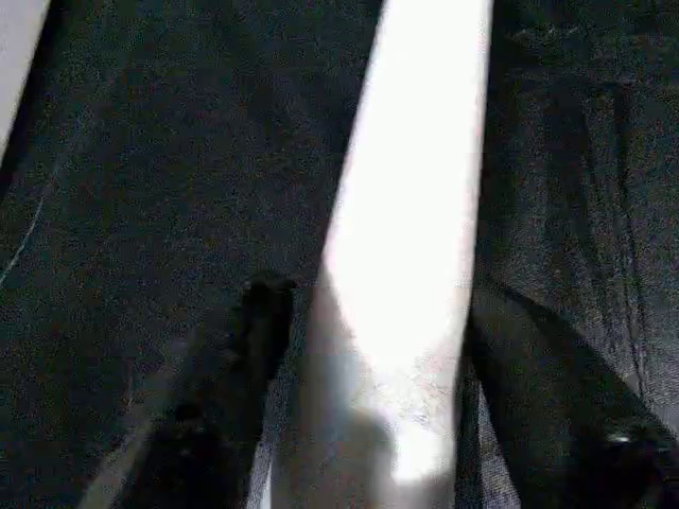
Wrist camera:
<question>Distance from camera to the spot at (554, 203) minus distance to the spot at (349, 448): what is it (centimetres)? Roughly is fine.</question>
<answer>7 cm.</answer>
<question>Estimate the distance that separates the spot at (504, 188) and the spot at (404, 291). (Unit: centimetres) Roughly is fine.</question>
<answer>9 cm.</answer>
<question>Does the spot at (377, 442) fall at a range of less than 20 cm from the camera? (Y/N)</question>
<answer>Y.</answer>
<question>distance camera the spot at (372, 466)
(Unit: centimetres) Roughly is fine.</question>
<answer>8 cm.</answer>
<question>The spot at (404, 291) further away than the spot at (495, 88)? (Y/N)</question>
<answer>N.</answer>
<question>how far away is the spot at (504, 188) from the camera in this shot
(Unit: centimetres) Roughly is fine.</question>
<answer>16 cm.</answer>
